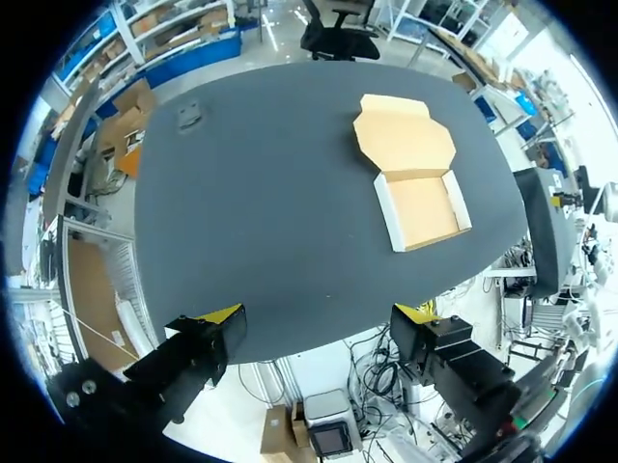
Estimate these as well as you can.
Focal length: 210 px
How far away does the spot at pixel [373, 176] sit from the point where this was shot? Reply in plain English. -> Estimated at 38.9 centimetres.
What's the camera's distance to the spot at pixel [220, 143]? Reply in plain English. -> Estimated at 36.5 centimetres.
What's the distance to the spot at pixel [419, 329] from the camera position? Reply in plain English. -> I'd say 7.4 centimetres.
The spot at pixel [189, 253] is how far from the camera? Reply in plain English. -> It's about 32.5 centimetres away.
